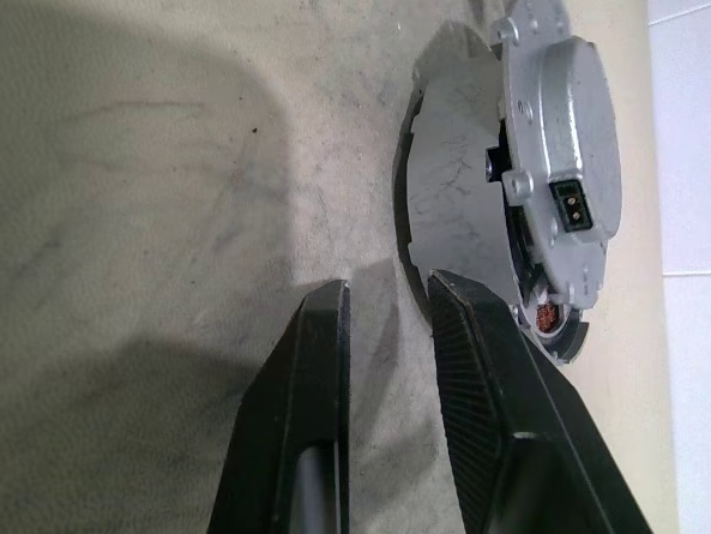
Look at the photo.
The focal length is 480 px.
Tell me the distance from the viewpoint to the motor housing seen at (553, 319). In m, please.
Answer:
0.140 m
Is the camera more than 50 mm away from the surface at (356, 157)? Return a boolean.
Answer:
true
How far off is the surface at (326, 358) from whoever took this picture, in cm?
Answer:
7.0 cm
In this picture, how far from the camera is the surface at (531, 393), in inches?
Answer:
2.5 in
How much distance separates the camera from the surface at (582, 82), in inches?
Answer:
4.7 in
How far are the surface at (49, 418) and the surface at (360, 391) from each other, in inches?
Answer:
2.5 in
